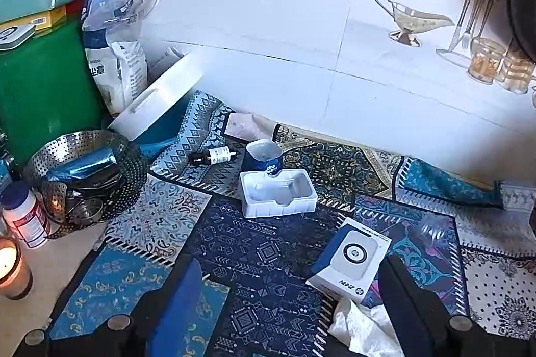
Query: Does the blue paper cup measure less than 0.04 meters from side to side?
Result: No
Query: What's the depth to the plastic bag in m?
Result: 0.361 meters
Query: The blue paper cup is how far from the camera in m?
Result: 0.508 meters
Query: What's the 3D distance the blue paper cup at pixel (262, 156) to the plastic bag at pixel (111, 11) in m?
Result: 0.338 meters
